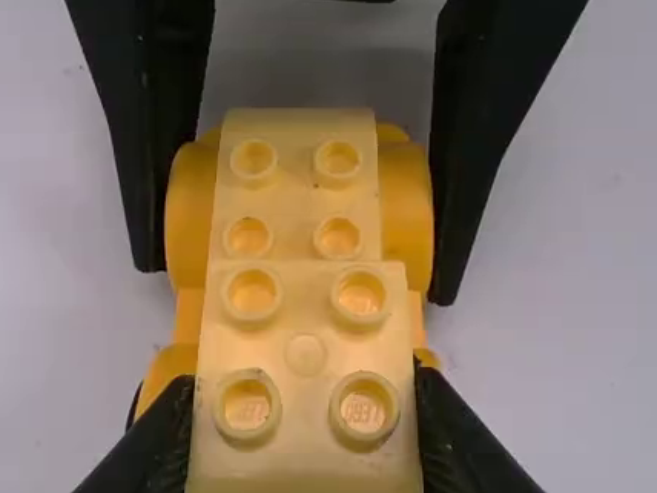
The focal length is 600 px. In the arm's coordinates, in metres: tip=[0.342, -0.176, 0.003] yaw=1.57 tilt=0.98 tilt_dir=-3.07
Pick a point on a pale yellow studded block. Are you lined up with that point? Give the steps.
Pale yellow studded block: at (306, 490)
Where the gripper would land, going straight down: (306, 406)
Error right in the image ≈ 0.001 m
Error up in the image ≈ -0.012 m
Image right, in the arm's axes = (cos(yaw), sin(yaw)) = (cos(1.57), sin(1.57)) = (0.001, 1.000)
Image up, in the arm's axes = (-sin(yaw), cos(yaw)) = (-1.000, 0.001)
Move = error right × image right + error up × image up = 0.001 × (0.001, 1.000) + (-0.012) × (-1.000, 0.001) = (0.012, 0.001) m
Target = tip + move = (0.342, -0.176) + (0.012, 0.001) = (0.354, -0.175) m
Length of the move = √(0.012² + 0.001²) = 0.012 m
Lined up (within 0.02 m)? 0.012 < 0.02, so yes
